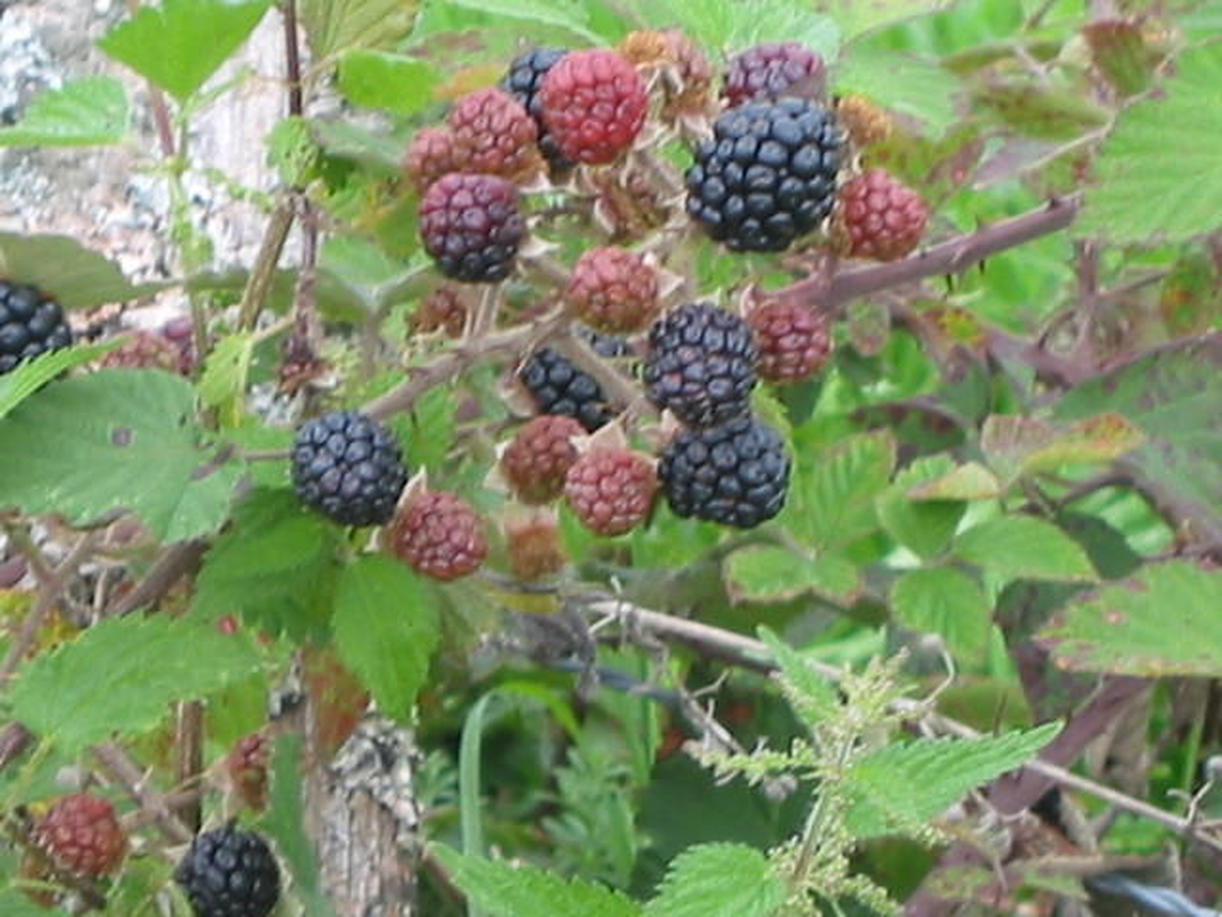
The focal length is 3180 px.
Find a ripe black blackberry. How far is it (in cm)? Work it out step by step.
Position in the image: (766, 174)
Endpoints: (707, 232), (829, 111)
Span in pixels = √((829 - 707)² + (232 - 111)²) = 172 px
Real span ≈ 2.1 cm
Depth = focal length × real span / span in pixels = 3180 × 2.1 / 172 = 38.8 cm
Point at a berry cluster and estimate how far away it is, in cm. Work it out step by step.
Position in the image: (619, 293)
Endpoints: (407, 562), (808, 52)
Span in pixels = √((808 - 407)² + (562 - 52)²) = 649 px
Real span ≈ 8.0 cm
Depth = focal length × real span / span in pixels = 3180 × 8.0 / 649 = 39.2 cm
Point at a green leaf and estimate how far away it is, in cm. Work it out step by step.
Position in the image: (125, 677)
Endpoints: (14, 709), (249, 642)
Span in pixels = √((249 - 14)² + (709 - 642)²) = 244 px
Real span ≈ 3.0 cm
Depth = focal length × real span / span in pixels = 3180 × 3.0 / 244 = 39.1 cm
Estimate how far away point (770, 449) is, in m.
0.392
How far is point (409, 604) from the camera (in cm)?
40.2
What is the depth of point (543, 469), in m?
0.400
